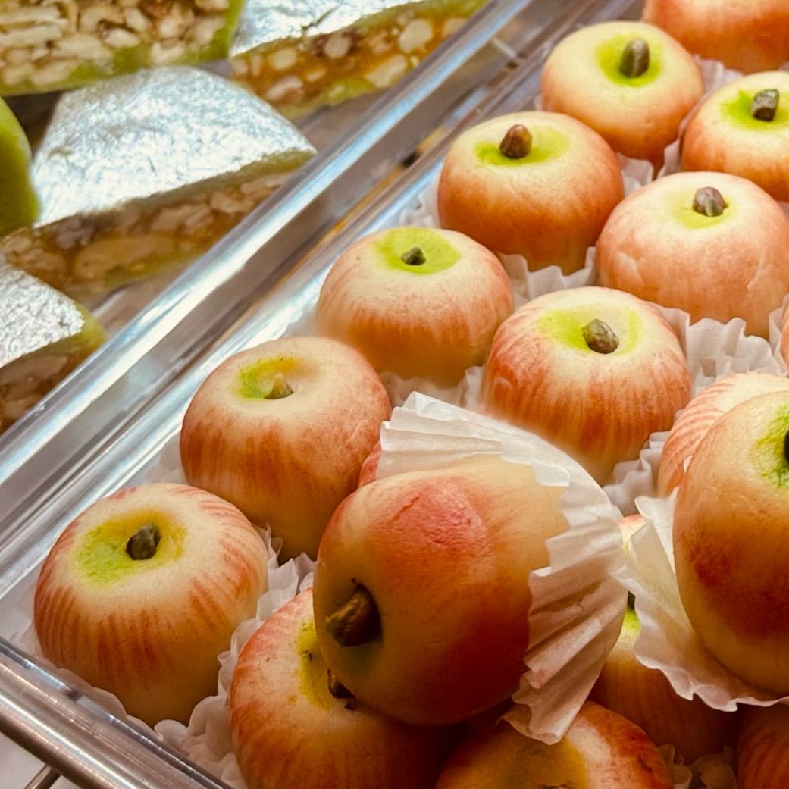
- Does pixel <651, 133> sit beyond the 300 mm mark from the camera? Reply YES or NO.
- YES
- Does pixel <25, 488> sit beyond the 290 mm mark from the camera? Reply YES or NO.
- YES
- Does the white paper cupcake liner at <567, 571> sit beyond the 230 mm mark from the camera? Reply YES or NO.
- YES
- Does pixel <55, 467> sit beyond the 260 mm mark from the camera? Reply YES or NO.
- YES
